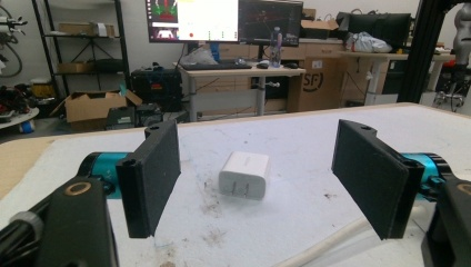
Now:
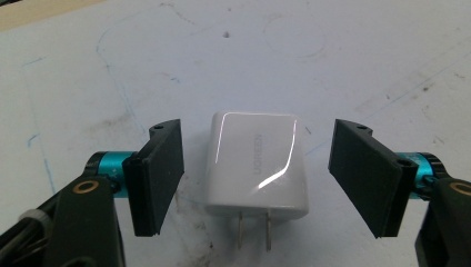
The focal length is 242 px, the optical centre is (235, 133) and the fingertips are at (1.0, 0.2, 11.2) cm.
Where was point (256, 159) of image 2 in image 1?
[245, 162]
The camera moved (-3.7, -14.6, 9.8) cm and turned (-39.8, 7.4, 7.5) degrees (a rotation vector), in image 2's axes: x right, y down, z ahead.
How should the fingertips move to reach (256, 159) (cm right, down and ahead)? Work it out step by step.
Same point in image 1: (245, 162)
Lens distortion: small
Corrected for the turn = (245, 162) rotated by (39.8, -7.4, -7.5) degrees = (203, -23)
Parallax in y = -23 - 159 = -182 px
Pixels from centre = -23 - 133 = -156 px
Depth = (focal length × move down - pixels from centre × move ahead) / parallax = (242 × (-14.6) - (-156) × 9.8) / (-182) = (-3533.2 - (-1528.8)) / (-182) = -2004.4 / (-182) = 11.0 cm
Right of the camera = (x - centre x) × depth / focal length = (256 - 235) × 11.0 / 242 = 1.0 cm
Down from the camera = (y - centre y) × depth / focal length = (159 - 133) × 11.0 / 242 = 1.2 cm
Offset = (right, down, depth) - fingertips = (1.0, 1.2, 11.0) - (1.0, 0.2, 11.2) = (0.0, 1.0, -0.2) cm
Between the fingers? yes
